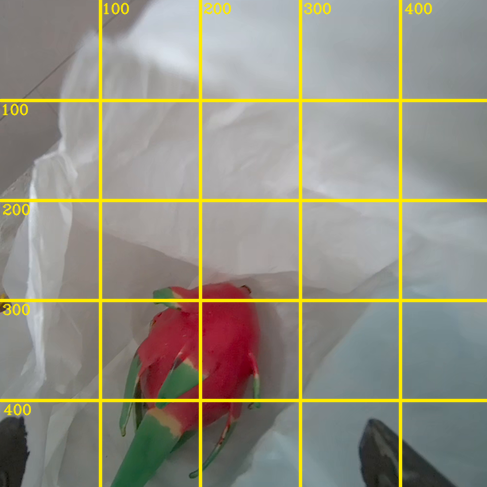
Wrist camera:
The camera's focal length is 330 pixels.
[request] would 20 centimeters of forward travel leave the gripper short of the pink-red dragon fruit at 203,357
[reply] no
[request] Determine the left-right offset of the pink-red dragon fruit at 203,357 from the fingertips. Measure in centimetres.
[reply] right: 0.8
